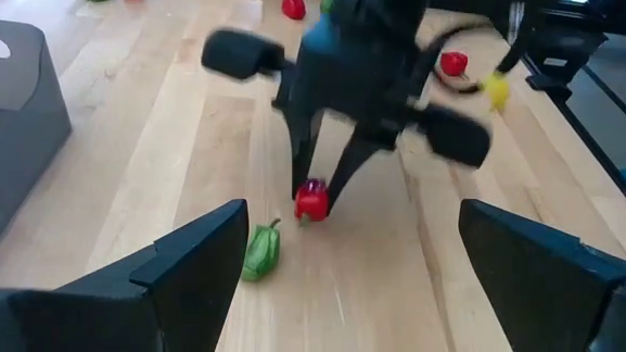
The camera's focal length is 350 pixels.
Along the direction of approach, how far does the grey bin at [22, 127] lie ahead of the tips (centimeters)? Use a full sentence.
Ignoring sideways offset, the grey bin at [22, 127] is ahead of the fingertips along the gripper's pointing direction by 12.9 centimeters.
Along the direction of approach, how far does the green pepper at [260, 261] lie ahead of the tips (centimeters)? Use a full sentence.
Ignoring sideways offset, the green pepper at [260, 261] is ahead of the fingertips along the gripper's pointing direction by 9.3 centimeters.
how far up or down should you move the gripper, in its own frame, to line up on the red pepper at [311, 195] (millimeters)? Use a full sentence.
In the gripper's own frame, the vertical correction needed to align with the red pepper at [311, 195] is 51 millimeters down.
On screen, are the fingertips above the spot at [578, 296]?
Yes.
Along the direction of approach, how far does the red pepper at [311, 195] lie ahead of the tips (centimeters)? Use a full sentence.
Ignoring sideways offset, the red pepper at [311, 195] is ahead of the fingertips along the gripper's pointing direction by 12.5 centimeters.
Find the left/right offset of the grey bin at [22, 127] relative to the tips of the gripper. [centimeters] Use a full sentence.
Centering the tool tip on the grey bin at [22, 127] calls for a sideways translation of 21.2 centimeters to the left.
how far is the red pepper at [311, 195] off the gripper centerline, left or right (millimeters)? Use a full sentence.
Measured sideways from the fingers, the position of the red pepper at [311, 195] is 18 millimeters to the left.
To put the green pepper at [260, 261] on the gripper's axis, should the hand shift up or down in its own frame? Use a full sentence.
In the gripper frame, the vertical direction toward the green pepper at [260, 261] is down.
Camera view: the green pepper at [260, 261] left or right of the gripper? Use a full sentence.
In the photo, the green pepper at [260, 261] is found to the left of the gripper.
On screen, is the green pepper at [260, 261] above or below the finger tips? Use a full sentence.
In the frame, the green pepper at [260, 261] is below the finger tips.
